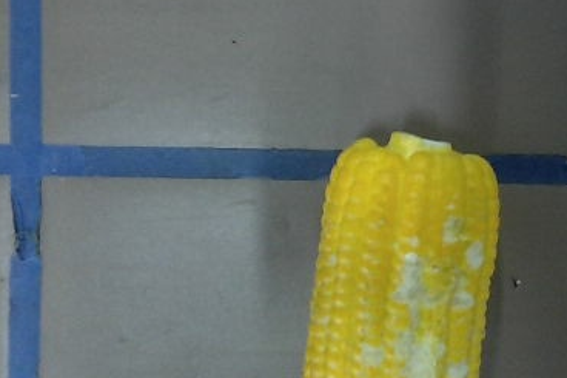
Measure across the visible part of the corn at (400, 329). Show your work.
Actual span ≈ 4.5 cm
Opposite edges: (311, 318), (481, 339)
Apparent span = sqrt((481 - 311)^2 + (339 - 318)^2) = 171 px
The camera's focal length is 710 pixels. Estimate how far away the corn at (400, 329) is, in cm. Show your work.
Depth = focal length * actual span / apparent span = 710 * 4.5 / 171 = 18.7 cm
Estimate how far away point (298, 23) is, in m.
0.216
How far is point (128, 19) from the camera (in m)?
0.213
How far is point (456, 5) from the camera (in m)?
0.218
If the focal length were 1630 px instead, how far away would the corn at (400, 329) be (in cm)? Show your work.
Depth = focal length * actual span / apparent span = 1630 * 4.5 / 171 = 42.9 cm
